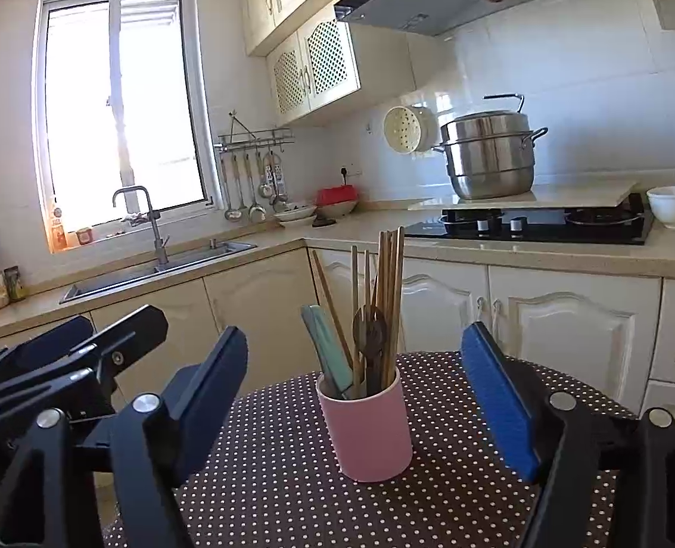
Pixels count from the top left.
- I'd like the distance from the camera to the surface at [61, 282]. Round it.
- Roughly 1.36 m
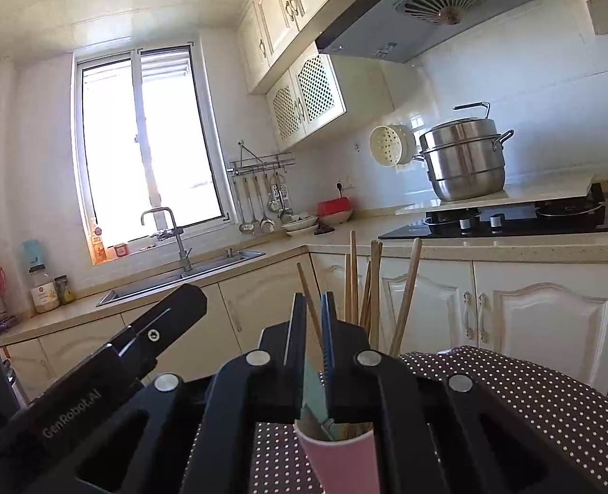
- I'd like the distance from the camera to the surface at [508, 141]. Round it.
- Roughly 0.88 m
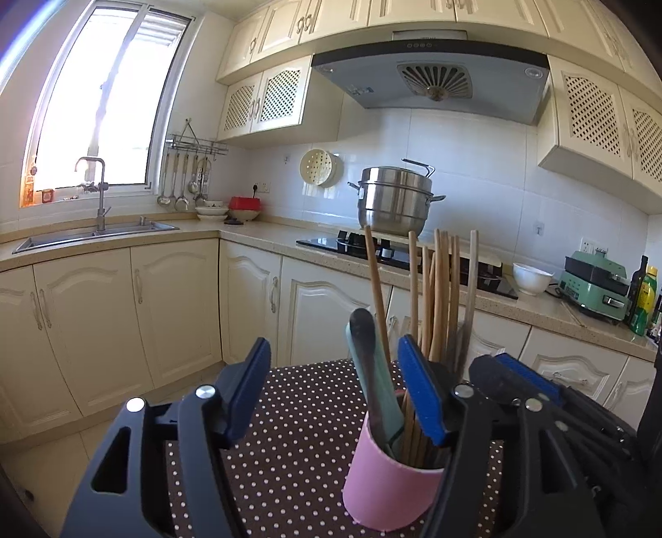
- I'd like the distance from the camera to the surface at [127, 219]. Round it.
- Roughly 1.05 m
